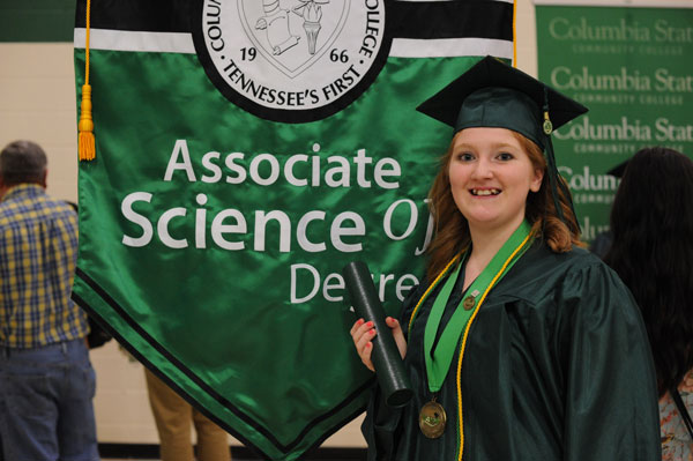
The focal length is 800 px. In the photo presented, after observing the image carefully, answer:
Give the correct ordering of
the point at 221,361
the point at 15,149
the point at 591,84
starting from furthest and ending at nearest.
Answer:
the point at 591,84
the point at 15,149
the point at 221,361

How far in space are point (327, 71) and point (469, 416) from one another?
823mm

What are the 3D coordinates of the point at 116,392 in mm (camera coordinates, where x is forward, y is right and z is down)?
(4453, -1278, 897)

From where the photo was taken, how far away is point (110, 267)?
1758mm

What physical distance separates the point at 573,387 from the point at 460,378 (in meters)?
0.20

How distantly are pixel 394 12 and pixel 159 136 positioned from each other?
60cm

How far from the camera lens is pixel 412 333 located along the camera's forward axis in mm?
1606

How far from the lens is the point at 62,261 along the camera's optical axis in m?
3.12

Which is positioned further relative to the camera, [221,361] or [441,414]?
[221,361]

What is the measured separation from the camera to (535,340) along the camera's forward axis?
142cm

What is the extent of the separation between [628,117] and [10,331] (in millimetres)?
3227

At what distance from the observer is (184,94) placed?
1789 millimetres

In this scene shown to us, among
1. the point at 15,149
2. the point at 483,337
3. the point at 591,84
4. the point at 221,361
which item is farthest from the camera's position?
the point at 591,84

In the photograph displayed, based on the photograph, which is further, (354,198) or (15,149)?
(15,149)

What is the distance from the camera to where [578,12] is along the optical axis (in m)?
4.31

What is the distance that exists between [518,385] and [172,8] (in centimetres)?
109

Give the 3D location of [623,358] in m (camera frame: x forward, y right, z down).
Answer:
(1.38, 0.48, 0.22)

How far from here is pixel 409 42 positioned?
6.02 feet

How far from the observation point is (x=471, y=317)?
147 centimetres

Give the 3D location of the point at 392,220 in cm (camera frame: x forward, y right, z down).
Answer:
(184, 10, -2)

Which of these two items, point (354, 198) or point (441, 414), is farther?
point (354, 198)

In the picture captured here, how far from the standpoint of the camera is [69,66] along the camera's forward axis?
4.41 m

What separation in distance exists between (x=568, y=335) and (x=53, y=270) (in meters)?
2.29
